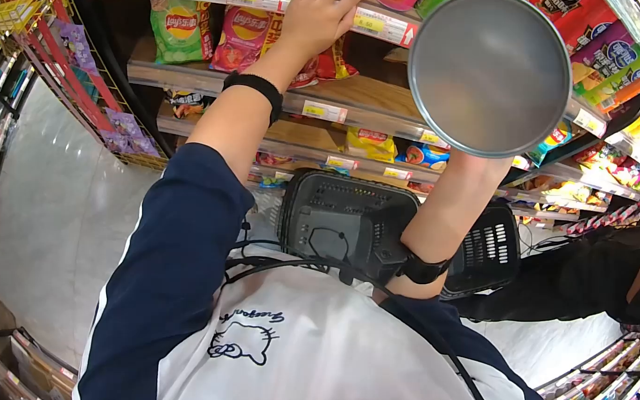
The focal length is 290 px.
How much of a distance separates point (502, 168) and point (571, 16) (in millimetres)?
341

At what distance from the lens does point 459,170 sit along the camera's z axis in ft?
0.76

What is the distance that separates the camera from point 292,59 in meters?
0.33

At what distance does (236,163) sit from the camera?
0.26m

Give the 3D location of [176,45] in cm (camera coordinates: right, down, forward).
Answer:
(-29.6, -28.4, 45.7)

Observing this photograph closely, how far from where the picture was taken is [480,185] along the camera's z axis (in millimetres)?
229

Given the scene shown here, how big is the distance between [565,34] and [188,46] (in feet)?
2.26

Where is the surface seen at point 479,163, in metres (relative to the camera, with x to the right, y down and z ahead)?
(0.137, -0.029, 0.220)

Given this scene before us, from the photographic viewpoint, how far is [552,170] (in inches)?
28.35

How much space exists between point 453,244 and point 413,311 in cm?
8.8

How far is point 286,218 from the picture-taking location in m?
0.98

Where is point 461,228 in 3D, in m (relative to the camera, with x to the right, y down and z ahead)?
(0.141, 0.033, 0.266)

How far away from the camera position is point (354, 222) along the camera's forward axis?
4.493 ft

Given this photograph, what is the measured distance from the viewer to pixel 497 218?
1.22m

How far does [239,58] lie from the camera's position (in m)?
0.49
